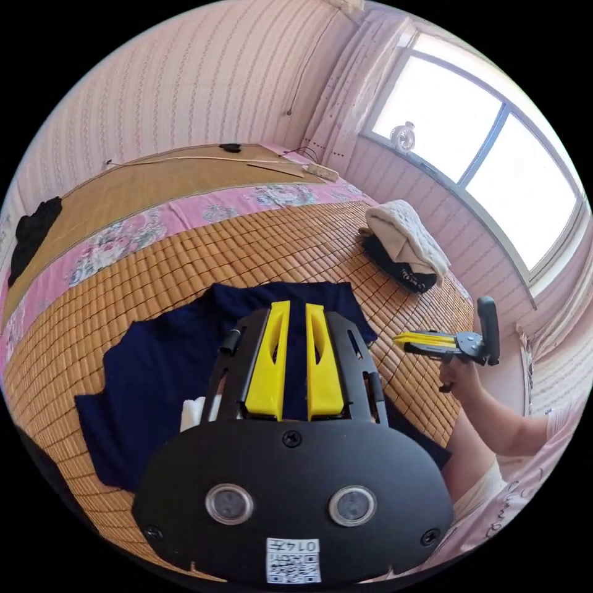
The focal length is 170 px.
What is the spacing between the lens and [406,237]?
425 millimetres

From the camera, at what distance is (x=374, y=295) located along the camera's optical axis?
1.514ft

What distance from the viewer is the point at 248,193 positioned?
57.5 cm

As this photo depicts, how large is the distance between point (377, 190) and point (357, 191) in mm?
589

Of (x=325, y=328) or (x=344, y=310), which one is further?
(x=344, y=310)

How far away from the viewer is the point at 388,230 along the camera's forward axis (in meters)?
0.452

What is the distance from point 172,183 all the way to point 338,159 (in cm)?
150.7

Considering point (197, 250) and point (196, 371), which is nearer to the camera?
point (196, 371)

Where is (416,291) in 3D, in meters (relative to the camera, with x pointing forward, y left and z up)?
(0.484, -0.377, 0.037)

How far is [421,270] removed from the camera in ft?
1.411

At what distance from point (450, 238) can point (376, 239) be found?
1.207 m

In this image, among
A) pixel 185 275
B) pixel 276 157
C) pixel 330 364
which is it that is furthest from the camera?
pixel 276 157

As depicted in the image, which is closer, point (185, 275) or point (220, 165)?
point (185, 275)

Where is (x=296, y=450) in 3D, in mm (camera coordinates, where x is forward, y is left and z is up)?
(42, 1, -45)

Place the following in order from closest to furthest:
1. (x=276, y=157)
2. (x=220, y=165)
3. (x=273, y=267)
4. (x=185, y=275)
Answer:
1. (x=185, y=275)
2. (x=273, y=267)
3. (x=220, y=165)
4. (x=276, y=157)

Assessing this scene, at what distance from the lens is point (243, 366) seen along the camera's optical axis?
0.074 m

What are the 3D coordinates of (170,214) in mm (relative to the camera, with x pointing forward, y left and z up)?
(412, 397, 273)

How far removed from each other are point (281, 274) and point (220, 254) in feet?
0.514

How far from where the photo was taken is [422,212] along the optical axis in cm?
113.1

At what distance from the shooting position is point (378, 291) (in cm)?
47.5

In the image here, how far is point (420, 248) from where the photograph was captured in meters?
0.417

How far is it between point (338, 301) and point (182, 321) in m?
0.328

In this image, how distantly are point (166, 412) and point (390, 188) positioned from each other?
1.864 meters
